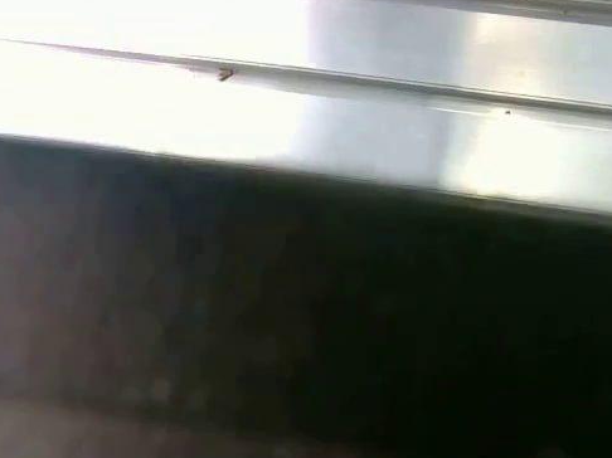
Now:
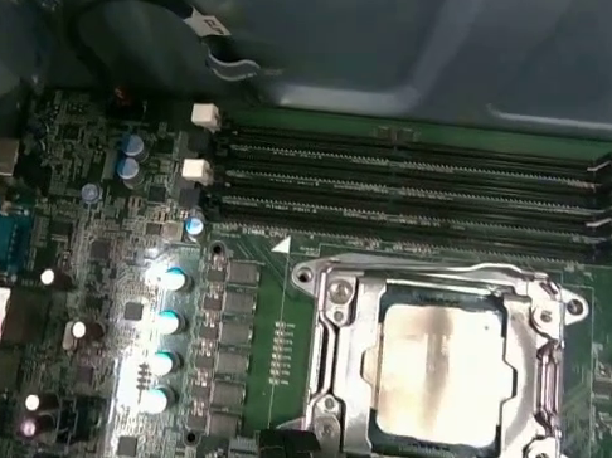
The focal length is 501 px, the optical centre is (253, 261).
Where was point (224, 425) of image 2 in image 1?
out of view
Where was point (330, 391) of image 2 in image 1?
out of view
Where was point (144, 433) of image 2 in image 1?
out of view
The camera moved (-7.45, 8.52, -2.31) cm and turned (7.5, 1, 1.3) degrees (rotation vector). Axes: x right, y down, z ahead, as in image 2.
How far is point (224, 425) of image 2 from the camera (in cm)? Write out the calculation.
Match in image 1: out of view, so can't triangulate
Estimated depth ≈ 16.8 cm
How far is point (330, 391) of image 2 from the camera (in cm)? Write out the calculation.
Match in image 1: out of view, so can't triangulate
Estimated depth ≈ 17.0 cm
